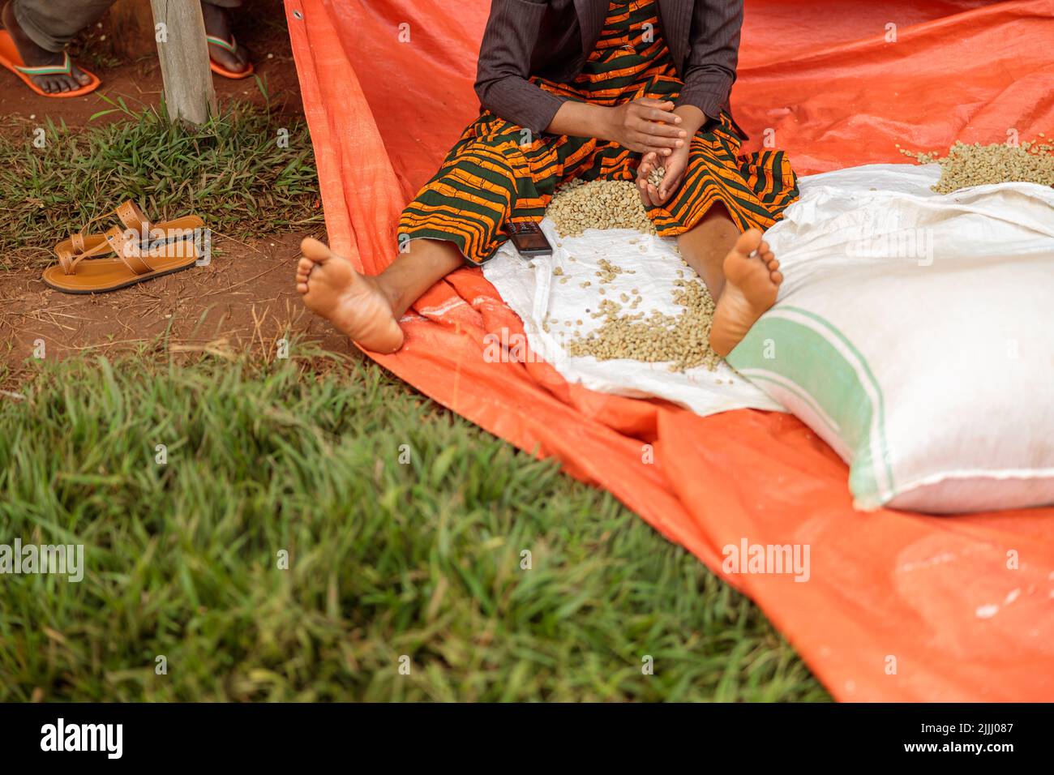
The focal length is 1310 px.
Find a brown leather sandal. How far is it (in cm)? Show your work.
Pixel: (130, 252)
Endpoints: (43, 276), (203, 224)
Size in the image = sqrt((203 - 43)^2 + (276 - 224)^2) = 168 px
True size ≈ 25.0 cm
Depth = focal length * true size / size in the image = 1310 * 25.0 / 168 = 194.9 cm
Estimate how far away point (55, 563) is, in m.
1.422
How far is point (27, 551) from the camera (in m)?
1.442
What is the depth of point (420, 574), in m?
1.373
